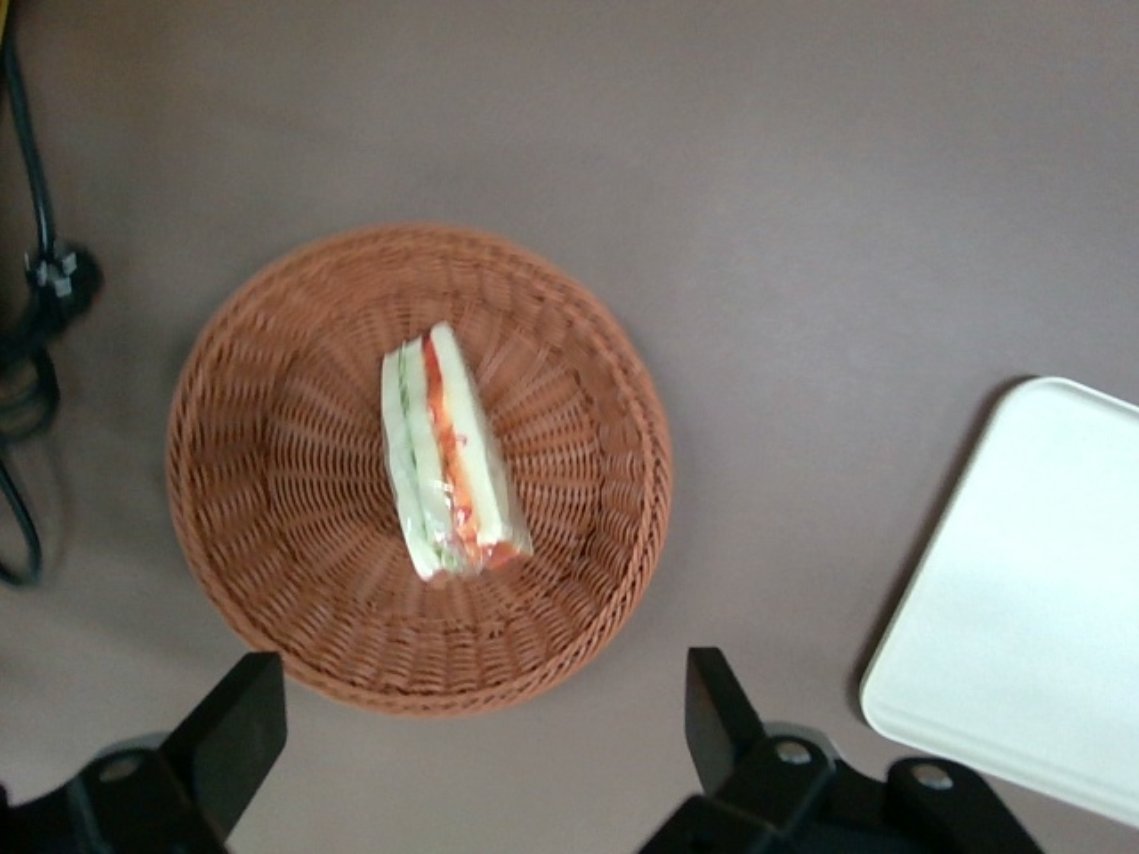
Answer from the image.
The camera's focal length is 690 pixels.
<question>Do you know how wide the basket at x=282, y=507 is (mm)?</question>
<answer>294mm.</answer>
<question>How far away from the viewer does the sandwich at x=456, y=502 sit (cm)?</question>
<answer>34.2cm.</answer>
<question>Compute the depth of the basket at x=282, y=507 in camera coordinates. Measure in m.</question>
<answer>0.448m.</answer>
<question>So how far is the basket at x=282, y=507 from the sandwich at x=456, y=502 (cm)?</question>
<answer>17.0cm.</answer>
